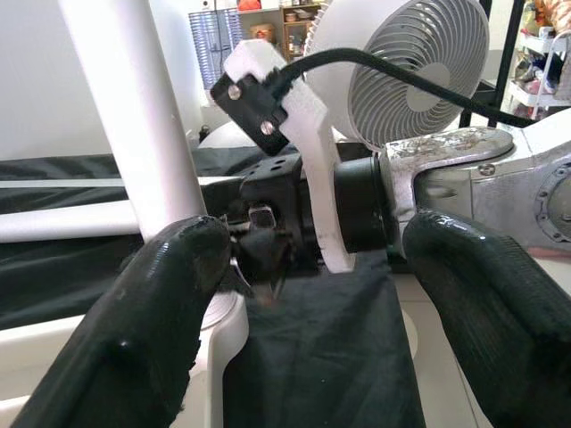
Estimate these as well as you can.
(1) Depth reading at point (70, 313)? [centimeters]
Solution: 31.4
(2) Depth reading at point (271, 292)? [centimeters]
Solution: 18.1
(3) Depth reading at point (320, 396)? [centimeters]
Solution: 23.2
(4) Depth reading at point (82, 259)? [centimeters]
Solution: 37.5
(5) Depth reading at point (130, 281)? [centimeters]
Solution: 6.5
